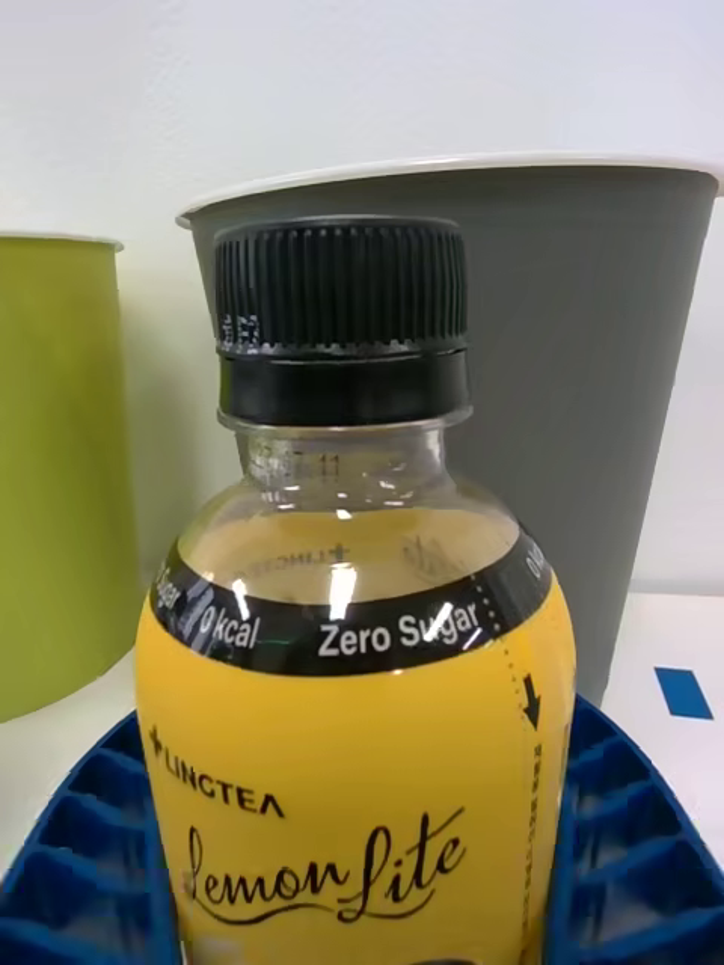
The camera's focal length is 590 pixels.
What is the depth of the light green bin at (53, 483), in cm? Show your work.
Physical size ≈ 23.2 cm
Edges: (72, 237), (72, 694)
Apparent size = 694 − 237 = 457 px
Distance = focal length × physical size / apparent size = 590 × 23.2 / 457 = 30.0 cm
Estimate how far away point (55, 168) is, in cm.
35.7
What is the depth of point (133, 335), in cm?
39.0
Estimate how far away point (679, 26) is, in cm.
28.4
